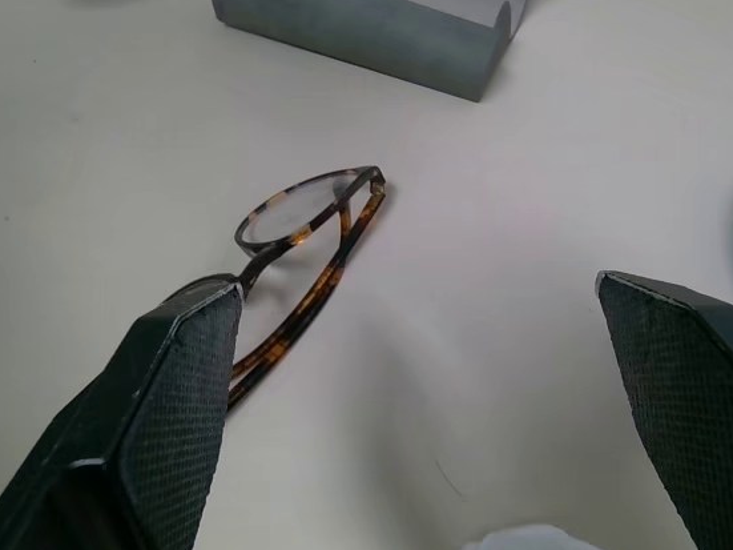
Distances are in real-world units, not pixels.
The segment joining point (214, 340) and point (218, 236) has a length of 4.7 in.
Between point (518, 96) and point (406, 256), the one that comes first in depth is point (406, 256).
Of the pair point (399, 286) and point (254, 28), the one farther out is point (254, 28).
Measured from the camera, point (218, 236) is 7.8 in away.
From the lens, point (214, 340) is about 3.4 in away.
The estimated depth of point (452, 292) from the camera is 7.3 in.
